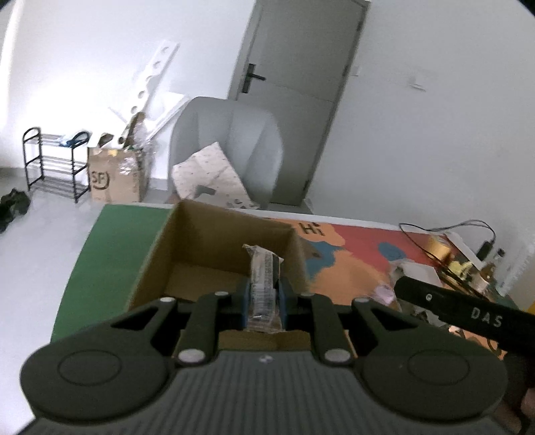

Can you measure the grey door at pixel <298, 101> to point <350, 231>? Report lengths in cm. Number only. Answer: 154.2
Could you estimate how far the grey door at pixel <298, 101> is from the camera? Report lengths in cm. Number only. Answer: 177.4
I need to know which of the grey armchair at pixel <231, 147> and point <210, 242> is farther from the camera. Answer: grey armchair at pixel <231, 147>
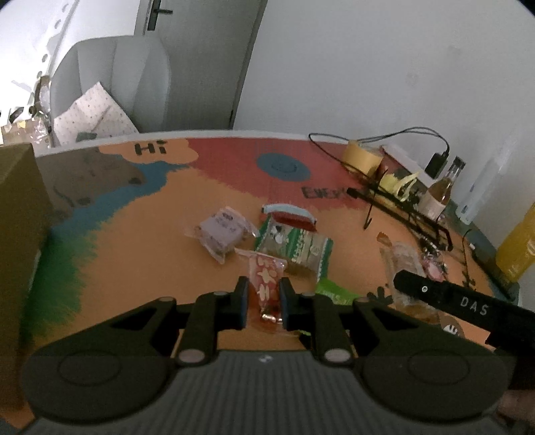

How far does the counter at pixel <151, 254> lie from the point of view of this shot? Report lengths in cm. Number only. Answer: 22.1
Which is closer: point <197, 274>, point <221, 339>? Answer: point <221, 339>
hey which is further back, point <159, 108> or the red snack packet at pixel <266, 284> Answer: point <159, 108>
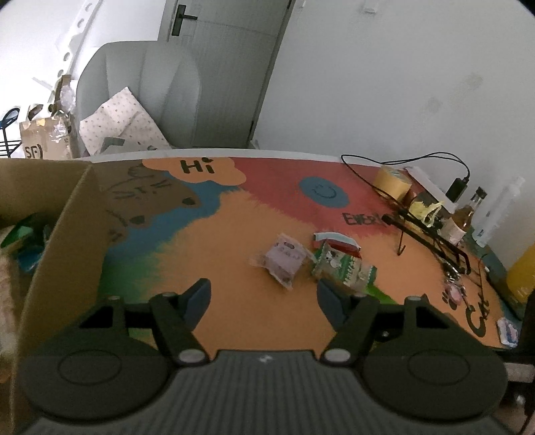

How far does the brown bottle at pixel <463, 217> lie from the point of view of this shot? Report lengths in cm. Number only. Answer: 39.7
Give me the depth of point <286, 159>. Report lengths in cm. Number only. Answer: 49.2
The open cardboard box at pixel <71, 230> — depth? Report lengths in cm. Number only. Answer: 12.9
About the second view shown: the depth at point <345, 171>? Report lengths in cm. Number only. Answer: 47.4
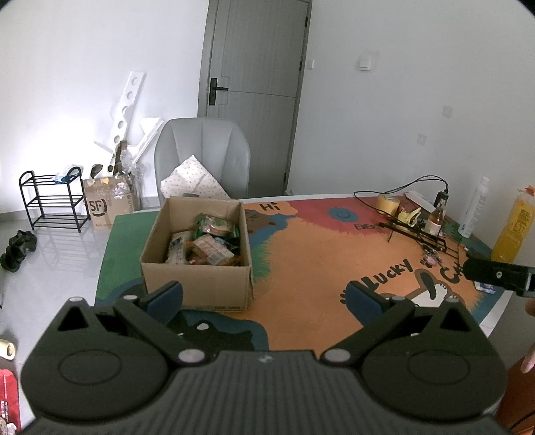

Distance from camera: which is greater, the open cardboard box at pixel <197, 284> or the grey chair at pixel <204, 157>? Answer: grey chair
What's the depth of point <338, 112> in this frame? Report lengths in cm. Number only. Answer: 156.8
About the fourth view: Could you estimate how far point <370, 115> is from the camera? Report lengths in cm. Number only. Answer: 127.2
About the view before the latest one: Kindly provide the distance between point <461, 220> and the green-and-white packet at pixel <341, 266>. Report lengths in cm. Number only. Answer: 35.2
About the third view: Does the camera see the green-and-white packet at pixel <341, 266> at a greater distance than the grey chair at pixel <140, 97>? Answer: no
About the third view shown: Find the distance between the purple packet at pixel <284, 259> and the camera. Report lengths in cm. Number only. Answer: 25.3
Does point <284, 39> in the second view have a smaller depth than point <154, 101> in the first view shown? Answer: yes
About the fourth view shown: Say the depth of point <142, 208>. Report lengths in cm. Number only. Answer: 195.9
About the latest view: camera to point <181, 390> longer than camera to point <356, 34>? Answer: no
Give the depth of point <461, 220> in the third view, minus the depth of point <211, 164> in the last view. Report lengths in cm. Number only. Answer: -81.8
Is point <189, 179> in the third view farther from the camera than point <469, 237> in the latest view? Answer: no
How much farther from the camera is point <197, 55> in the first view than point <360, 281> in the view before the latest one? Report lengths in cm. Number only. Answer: 115.1
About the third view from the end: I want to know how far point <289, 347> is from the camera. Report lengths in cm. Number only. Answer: 19.0
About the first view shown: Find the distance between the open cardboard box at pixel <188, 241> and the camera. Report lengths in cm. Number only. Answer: 32.6
